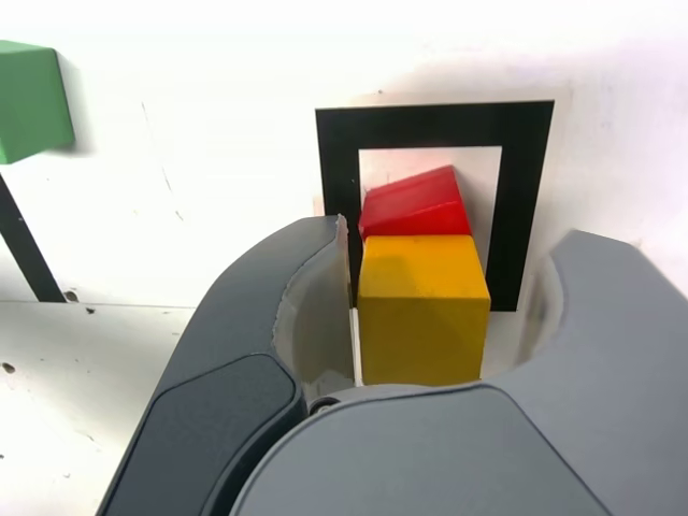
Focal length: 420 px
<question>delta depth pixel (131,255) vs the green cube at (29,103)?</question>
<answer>6.1 cm.</answer>
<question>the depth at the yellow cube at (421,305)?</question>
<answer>12.7 cm.</answer>
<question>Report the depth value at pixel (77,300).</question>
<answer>25.7 cm.</answer>
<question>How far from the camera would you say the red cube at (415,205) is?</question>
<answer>16.3 cm.</answer>
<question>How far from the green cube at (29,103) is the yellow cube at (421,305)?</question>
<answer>17.9 cm.</answer>
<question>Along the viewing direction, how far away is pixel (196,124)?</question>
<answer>19.0 cm.</answer>
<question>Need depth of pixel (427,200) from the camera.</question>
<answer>16.3 cm.</answer>
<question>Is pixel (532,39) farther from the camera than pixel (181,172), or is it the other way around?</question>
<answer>Pixel (181,172).</answer>
